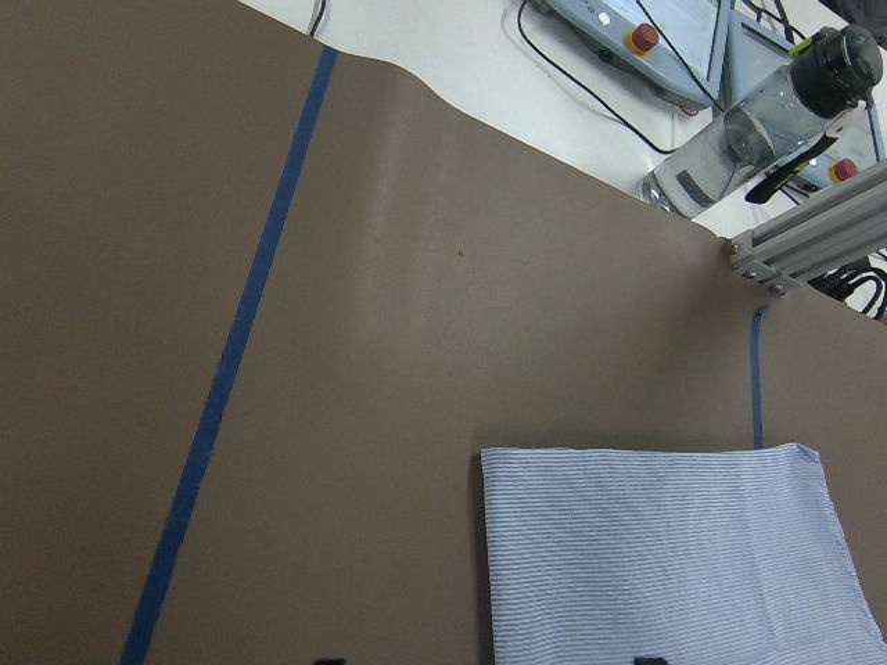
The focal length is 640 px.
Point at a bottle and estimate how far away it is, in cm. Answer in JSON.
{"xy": [836, 69], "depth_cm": 52.1}
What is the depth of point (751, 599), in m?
0.447
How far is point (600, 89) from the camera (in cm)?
72.8
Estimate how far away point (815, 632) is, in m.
0.463
